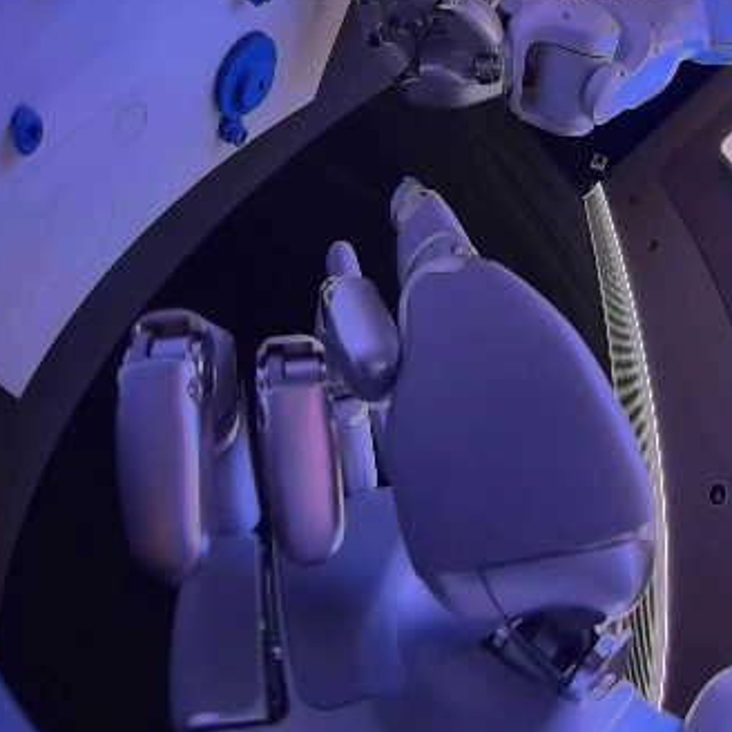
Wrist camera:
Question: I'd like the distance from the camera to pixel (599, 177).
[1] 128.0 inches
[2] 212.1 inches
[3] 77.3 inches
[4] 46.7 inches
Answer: 3

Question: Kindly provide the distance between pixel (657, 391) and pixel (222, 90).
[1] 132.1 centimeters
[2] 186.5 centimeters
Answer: 2

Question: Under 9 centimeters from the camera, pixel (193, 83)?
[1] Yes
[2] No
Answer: 2

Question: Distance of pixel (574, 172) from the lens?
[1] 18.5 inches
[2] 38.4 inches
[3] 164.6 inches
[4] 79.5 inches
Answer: 4

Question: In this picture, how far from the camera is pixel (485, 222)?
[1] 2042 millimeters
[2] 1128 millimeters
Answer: 2

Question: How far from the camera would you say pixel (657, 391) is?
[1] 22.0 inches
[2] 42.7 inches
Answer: 2

